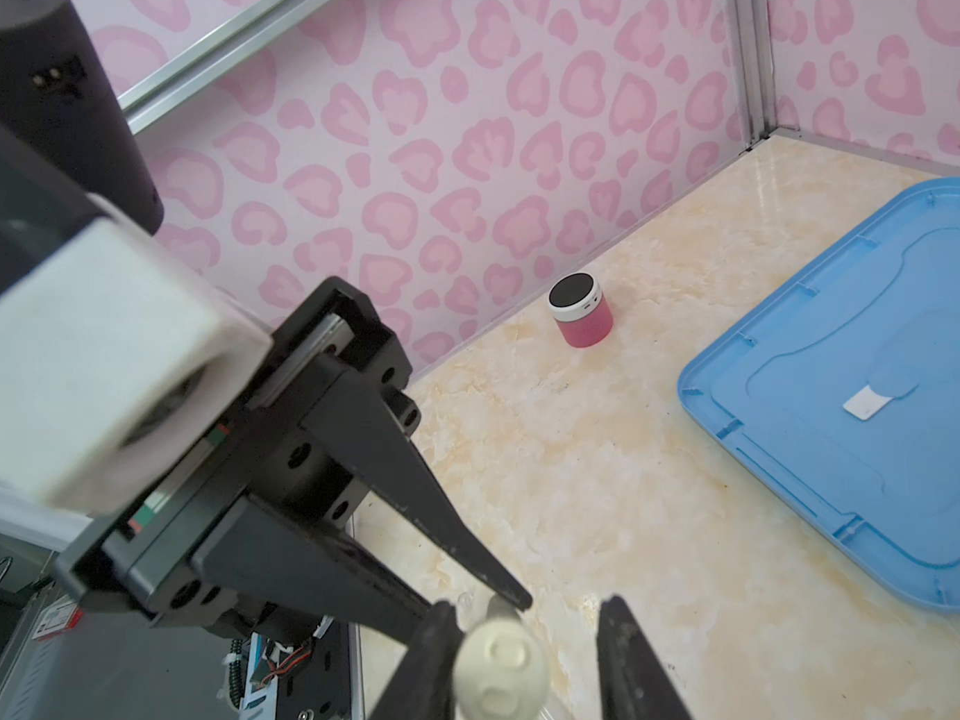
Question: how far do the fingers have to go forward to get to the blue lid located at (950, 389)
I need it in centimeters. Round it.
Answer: 22

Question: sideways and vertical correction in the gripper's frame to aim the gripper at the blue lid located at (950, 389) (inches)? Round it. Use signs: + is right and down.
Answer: (+12, +3)

